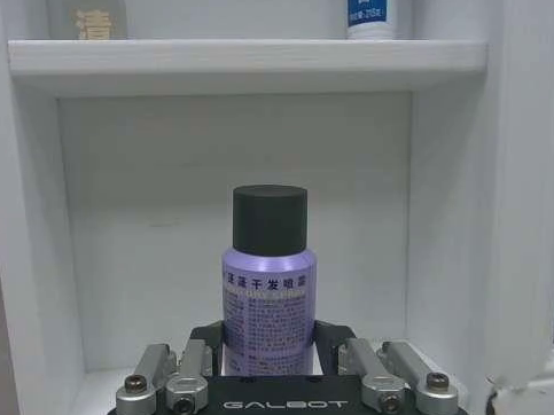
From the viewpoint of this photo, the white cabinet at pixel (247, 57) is 0.243 metres away.
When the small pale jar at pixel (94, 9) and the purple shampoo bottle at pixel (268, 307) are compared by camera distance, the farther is the small pale jar.
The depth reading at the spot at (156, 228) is 0.334 metres.
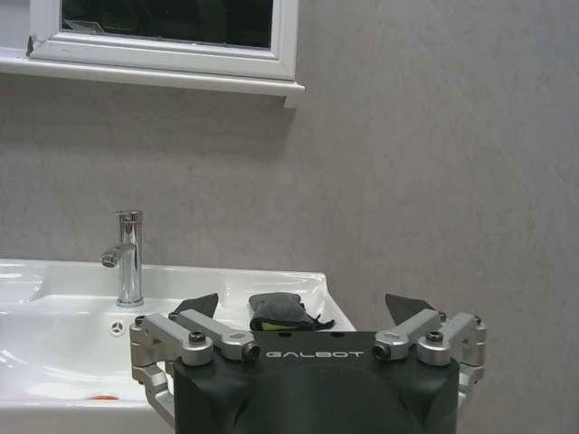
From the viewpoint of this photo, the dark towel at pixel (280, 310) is 0.588 metres away.
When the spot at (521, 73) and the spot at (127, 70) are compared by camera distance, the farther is the spot at (521, 73).
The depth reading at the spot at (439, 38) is 0.772 metres.
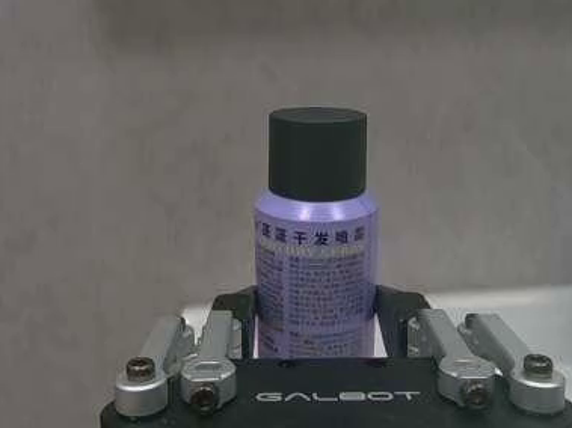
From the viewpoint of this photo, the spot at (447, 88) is 0.504 metres away.
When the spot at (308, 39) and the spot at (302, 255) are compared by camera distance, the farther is the spot at (308, 39).
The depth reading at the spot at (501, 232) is 0.539 metres.
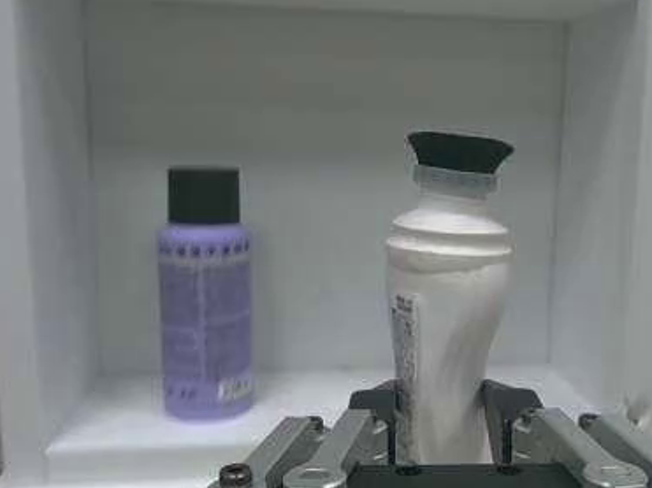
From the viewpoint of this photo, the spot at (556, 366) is 0.398 metres away.
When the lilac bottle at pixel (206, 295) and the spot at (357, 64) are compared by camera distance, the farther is the spot at (357, 64).
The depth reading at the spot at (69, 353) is 0.352 metres.
